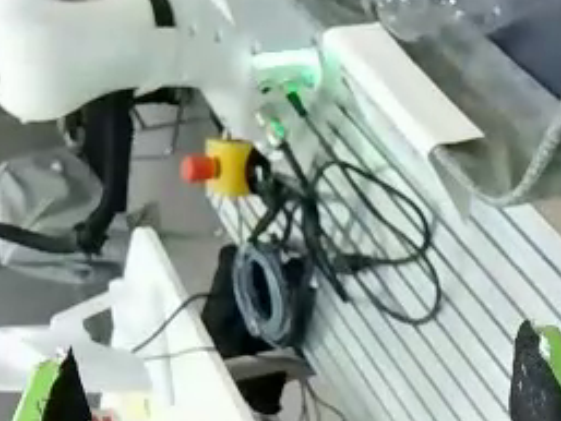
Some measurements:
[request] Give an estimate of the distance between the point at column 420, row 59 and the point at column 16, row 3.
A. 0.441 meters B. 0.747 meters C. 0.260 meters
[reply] A.
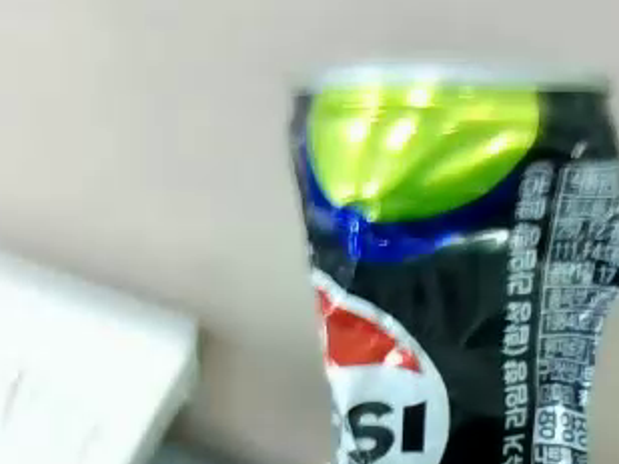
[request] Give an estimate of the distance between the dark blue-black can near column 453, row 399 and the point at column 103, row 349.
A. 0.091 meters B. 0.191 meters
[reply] B.
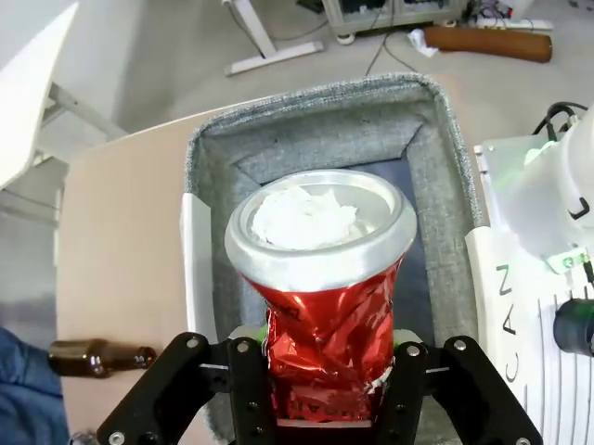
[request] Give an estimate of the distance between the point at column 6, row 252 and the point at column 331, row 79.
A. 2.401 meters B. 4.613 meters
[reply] A.
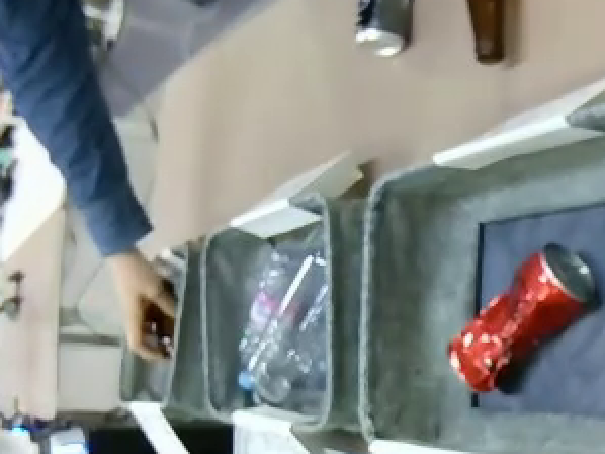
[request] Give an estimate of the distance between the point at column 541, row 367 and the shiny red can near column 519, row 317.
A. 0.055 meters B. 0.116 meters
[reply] A.
